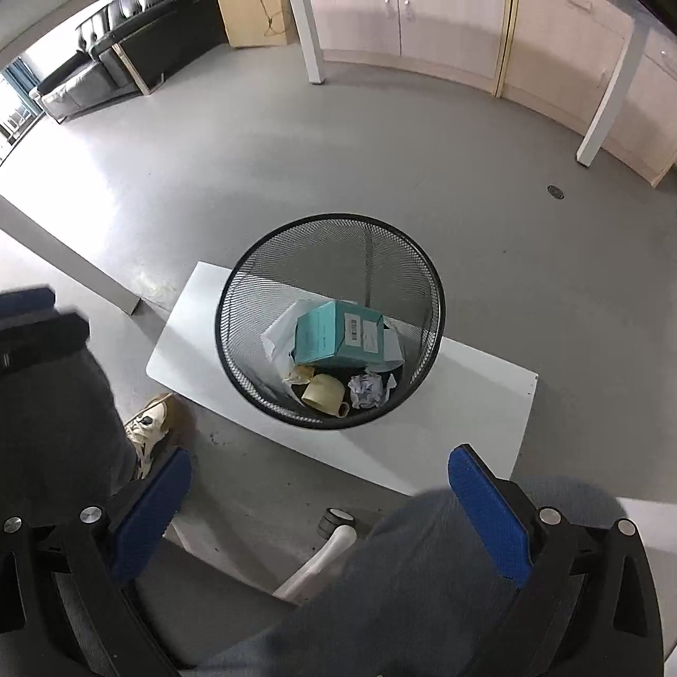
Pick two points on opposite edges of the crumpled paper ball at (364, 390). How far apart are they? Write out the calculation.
True span ≈ 6.2 cm
Edges: (349, 393), (385, 387)
Span in the image = √((385 - 349)² + (393 - 387)²) = 36 px
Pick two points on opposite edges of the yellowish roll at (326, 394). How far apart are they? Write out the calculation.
True span ≈ 6.7 cm
Edges: (307, 385), (343, 402)
Span in the image = √((343 - 307)² + (402 - 385)²) = 40 px
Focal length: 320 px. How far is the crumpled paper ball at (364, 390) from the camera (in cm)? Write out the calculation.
Depth = focal length · true span / span in the image = 320 · 6.2 / 36 = 55.1 cm
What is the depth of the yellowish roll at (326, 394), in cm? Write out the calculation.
Depth = focal length · true span / span in the image = 320 · 6.7 / 40 = 53.6 cm
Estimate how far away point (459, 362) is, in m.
0.568
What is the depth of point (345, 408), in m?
0.553
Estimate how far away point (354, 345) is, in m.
0.477
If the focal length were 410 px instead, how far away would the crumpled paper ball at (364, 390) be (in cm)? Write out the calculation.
Depth = focal length · true span / span in the image = 410 · 6.2 / 36 = 70.6 cm
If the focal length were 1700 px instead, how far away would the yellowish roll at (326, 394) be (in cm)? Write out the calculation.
Depth = focal length · true span / span in the image = 1700 · 6.7 / 40 = 284.8 cm
